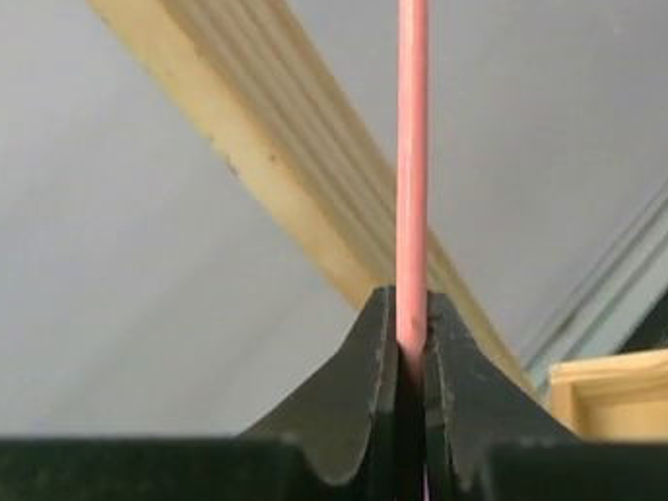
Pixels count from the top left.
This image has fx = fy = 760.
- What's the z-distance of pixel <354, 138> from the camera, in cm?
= 23.8
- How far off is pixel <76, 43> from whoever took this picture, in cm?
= 34.9
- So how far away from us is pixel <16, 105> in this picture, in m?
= 0.348
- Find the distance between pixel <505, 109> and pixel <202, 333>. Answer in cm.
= 25.1
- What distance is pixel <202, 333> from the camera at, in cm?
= 45.9
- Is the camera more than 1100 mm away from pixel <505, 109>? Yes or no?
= No.
